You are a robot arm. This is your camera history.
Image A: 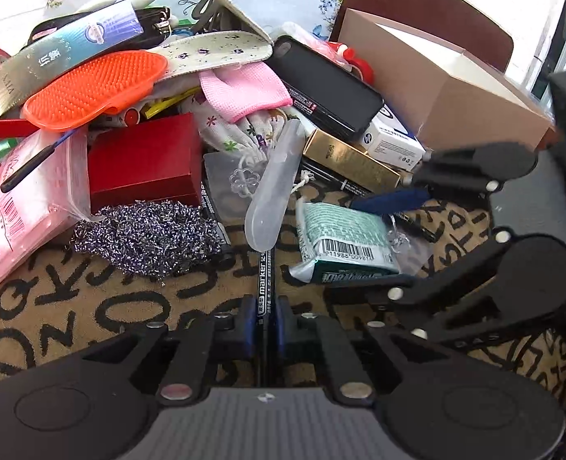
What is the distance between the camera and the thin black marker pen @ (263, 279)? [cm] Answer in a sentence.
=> I'd estimate 15 centimetres.
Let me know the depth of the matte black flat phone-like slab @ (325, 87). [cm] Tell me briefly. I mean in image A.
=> Depth: 27 centimetres.
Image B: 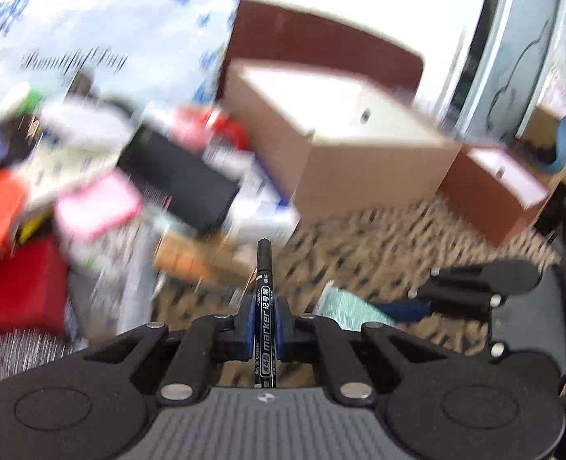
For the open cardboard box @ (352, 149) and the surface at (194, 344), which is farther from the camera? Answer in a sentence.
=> The open cardboard box @ (352, 149) is further away.
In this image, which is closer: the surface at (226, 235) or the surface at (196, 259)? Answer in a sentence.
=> The surface at (196, 259) is closer.
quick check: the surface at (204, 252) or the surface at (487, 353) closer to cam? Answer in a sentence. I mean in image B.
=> It's the surface at (487, 353).
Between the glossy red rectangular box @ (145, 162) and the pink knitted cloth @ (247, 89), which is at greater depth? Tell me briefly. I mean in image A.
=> Farther: the pink knitted cloth
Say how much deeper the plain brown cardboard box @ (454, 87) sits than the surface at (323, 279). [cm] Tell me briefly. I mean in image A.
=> About 8 centimetres.
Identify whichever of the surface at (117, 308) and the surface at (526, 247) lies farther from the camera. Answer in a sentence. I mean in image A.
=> It would be the surface at (117, 308).
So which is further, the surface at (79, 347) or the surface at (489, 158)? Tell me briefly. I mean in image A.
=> Farther: the surface at (489, 158)
